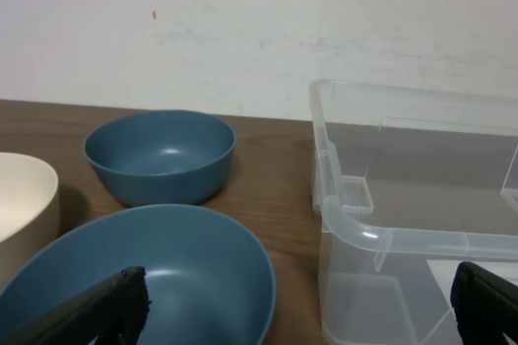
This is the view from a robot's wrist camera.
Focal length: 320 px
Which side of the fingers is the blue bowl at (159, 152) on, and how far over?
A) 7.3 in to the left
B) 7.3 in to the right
A)
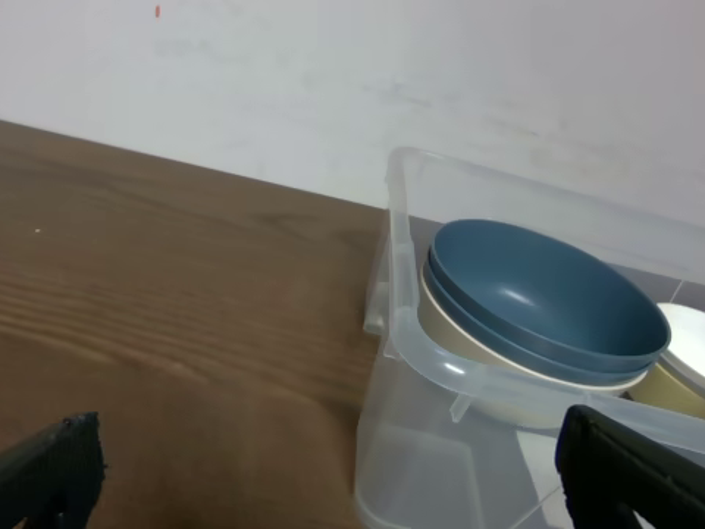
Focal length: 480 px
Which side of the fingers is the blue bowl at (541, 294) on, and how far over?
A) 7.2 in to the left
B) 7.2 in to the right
B)
